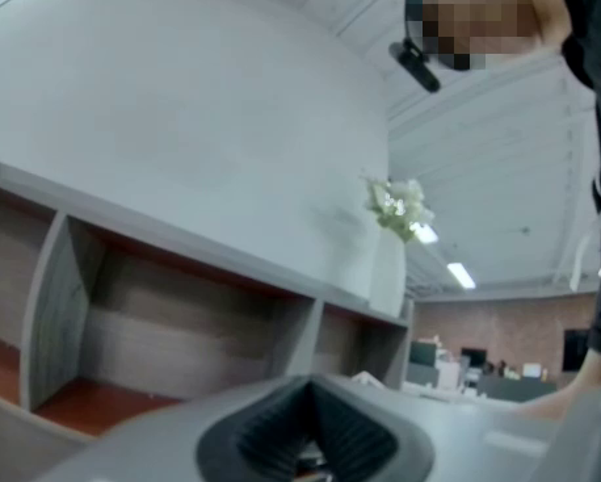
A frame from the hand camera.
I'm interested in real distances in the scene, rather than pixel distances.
The distance of the spot at 344,306 from the spot at 436,244 is about 3253 mm.
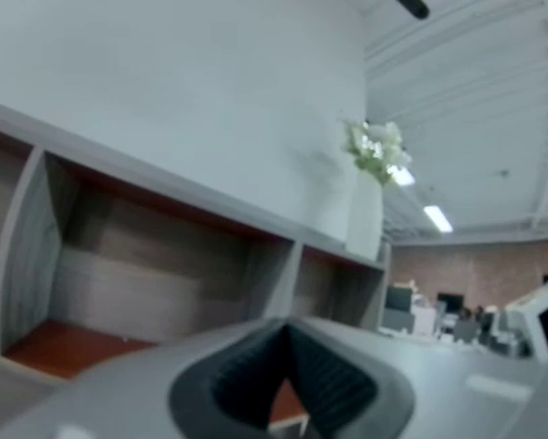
The distance of the spot at 190,110 from the spot at 316,315 is about 500 mm.
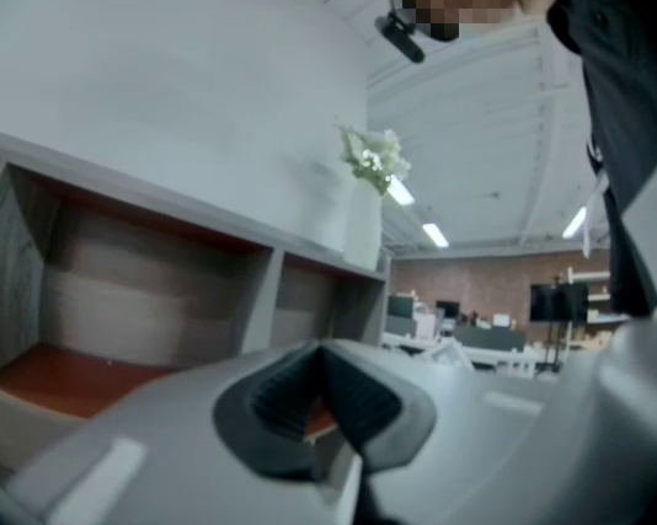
The distance of the spot at 343,126 from the spot at 404,106 is about 1565 mm.
